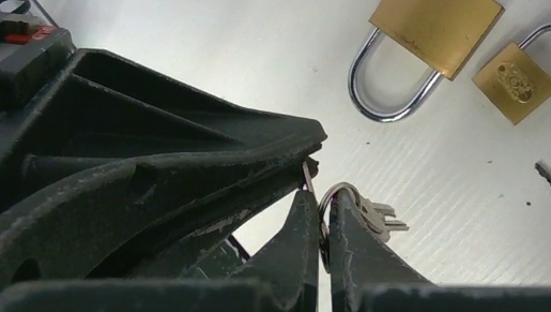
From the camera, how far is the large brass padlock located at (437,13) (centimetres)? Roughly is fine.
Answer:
26cm
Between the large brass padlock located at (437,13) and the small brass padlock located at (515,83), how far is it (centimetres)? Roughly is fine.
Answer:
6cm
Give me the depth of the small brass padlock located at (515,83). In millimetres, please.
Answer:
244mm
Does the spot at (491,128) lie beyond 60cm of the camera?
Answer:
No
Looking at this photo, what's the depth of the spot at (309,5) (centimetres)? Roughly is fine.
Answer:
33cm
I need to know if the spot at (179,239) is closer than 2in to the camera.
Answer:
No
